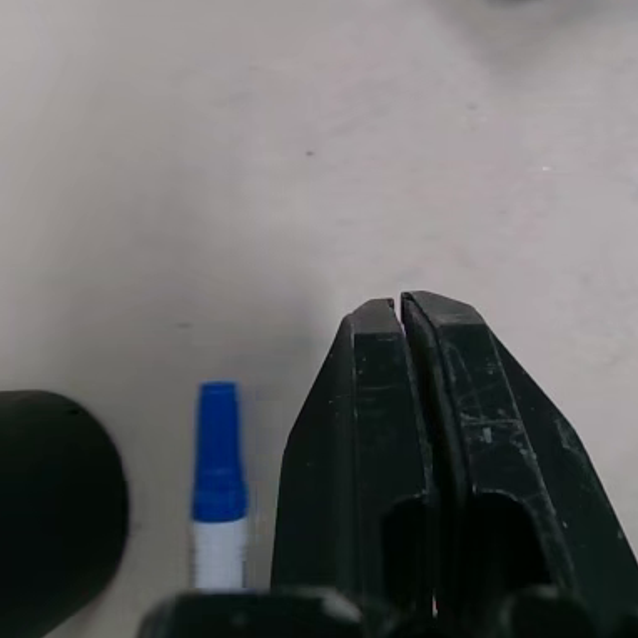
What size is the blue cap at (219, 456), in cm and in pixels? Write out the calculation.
Real span ~ 2.8 cm
Edge pixels: (219, 383), (219, 521)
Apparent span = 521 - 383 = 138 px
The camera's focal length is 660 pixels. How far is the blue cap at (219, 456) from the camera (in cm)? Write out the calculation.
Distance = focal length * real span / apparent span = 660 * 2.8 / 138 = 13.4 cm
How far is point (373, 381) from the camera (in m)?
0.071
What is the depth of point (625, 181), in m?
0.141
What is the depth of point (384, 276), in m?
0.150
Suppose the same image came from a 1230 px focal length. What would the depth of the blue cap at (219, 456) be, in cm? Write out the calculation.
Distance = focal length * real span / apparent span = 1230 * 2.8 / 138 = 25.0 cm
